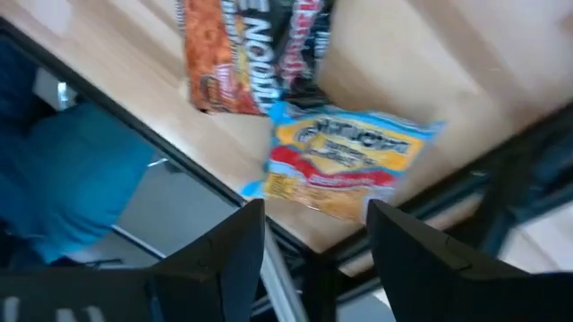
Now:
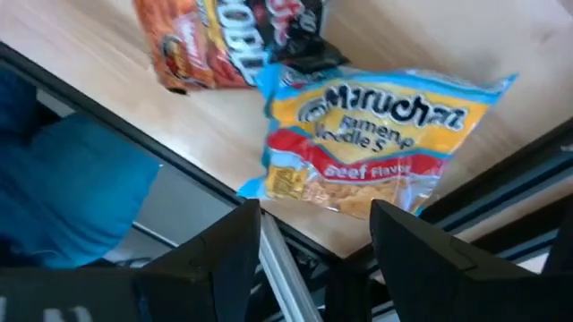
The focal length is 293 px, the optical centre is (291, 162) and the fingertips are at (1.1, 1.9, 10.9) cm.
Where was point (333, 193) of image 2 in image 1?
[314, 196]
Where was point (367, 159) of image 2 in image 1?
[342, 172]
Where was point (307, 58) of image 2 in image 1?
[304, 98]
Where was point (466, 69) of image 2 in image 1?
[412, 114]
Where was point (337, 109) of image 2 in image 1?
[321, 135]
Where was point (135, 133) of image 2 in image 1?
[153, 136]
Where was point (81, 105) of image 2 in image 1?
[110, 110]
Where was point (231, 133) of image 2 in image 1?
[239, 146]
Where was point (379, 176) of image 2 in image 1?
[349, 185]
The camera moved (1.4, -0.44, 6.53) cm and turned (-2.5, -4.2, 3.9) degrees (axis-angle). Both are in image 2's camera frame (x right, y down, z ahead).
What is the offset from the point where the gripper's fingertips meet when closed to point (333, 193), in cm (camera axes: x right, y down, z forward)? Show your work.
In image 1: (314, 196)
Lens distortion: small
Without the rotation = (314, 196) rotated by (2.5, 4.2, -3.9) degrees = (337, 181)
Disparity in y = 181 - 193 = -12 px
Pixels from centre = 181 - 162 = 19 px
Depth = (focal length * move down - pixels from centre * move ahead) / disparity = (293 * (-0.44) - 19 * 6.53) / (-12) = (-128.92 - 124.07) / (-12) = -252.99 / (-12) = 21.1 cm
Right of the camera = (x - centre x) * depth / focal length = (333 - 291) * 21.1 / 293 = 3.0 cm
Down from the camera = (y - centre y) * depth / focal length = (193 - 162) * 21.1 / 293 = 2.2 cm
From the fingertips = (right, down, depth) - fingertips = (3.0, 2.2, 21.1) - (1.1, 1.9, 10.9) = (1.9, 0.3, 10.2) cm
Between the fingers? no
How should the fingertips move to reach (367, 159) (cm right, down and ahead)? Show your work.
In image 1: (342, 172)
Lens distortion: small
Without the rotation = (342, 172) rotated by (2.5, 4.2, -3.9) degrees = (365, 155)
Disparity in y = 155 - 159 = -4 px, too small to triangulate
Depth by eye: about 17.7 cm
Right of the camera = (x - centre x) * depth / focal length = (367 - 291) * 17.7 / 293 = 4.6 cm
Down from the camera = (y - centre y) * depth / focal length = (159 - 162) * 17.7 / 293 = -0.2 cm
From the fingertips = (right, down, depth) - fingertips = (4.6, -0.2, 17.7) - (1.1, 1.9, 10.9) = (3.5, -2.1, 6.8) cm
Between the fingers? no
